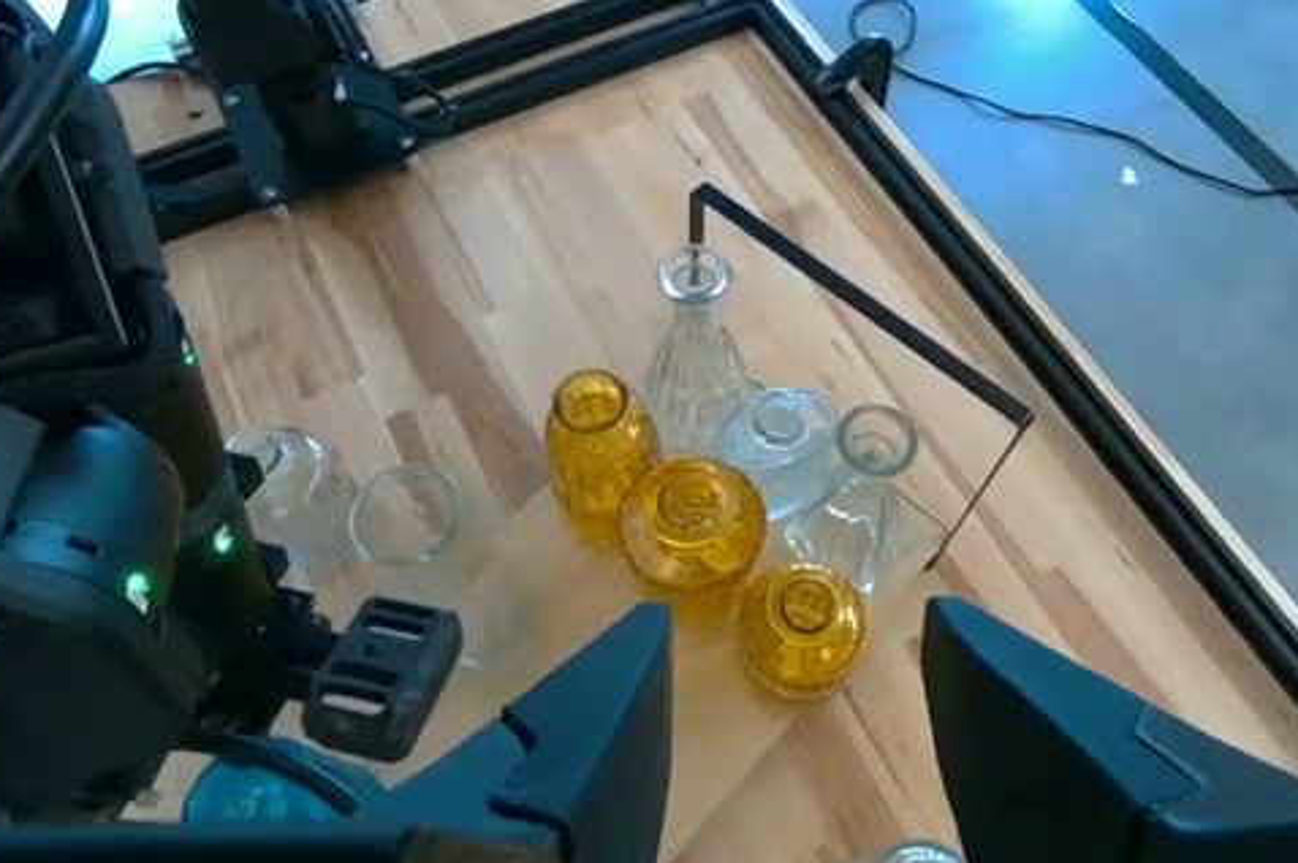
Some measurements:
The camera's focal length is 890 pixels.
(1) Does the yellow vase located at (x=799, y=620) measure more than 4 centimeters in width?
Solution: Yes
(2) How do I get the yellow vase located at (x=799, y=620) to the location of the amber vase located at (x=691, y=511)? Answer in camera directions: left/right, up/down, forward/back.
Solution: 4.9 centimeters to the left / 4.8 centimeters up / 2.2 centimeters forward
